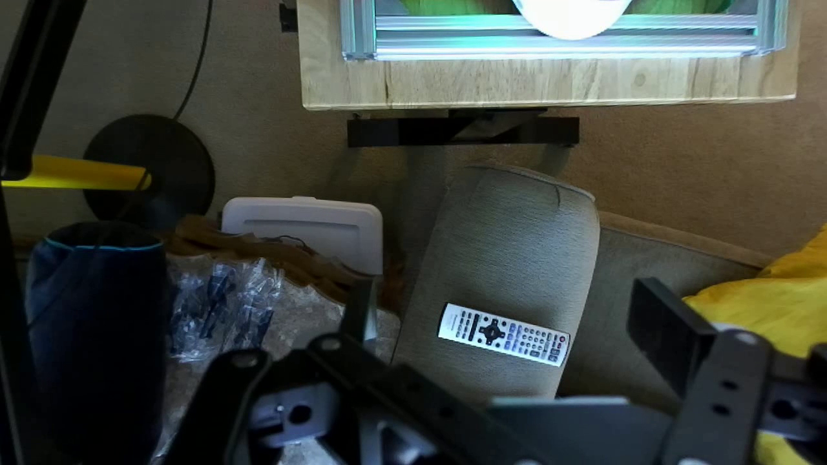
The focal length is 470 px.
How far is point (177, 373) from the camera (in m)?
0.80
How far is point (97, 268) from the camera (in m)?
0.66
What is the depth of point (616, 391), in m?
1.01
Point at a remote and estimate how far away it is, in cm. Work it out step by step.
Location: (515, 338)
Opposite edges: (441, 319), (567, 351)
Apparent size = √((567 - 441)² + (351 - 319)²) = 130 px
Real size ≈ 19.7 cm
Distance = focal length × real size / apparent size = 470 × 19.7 / 130 = 71.2 cm
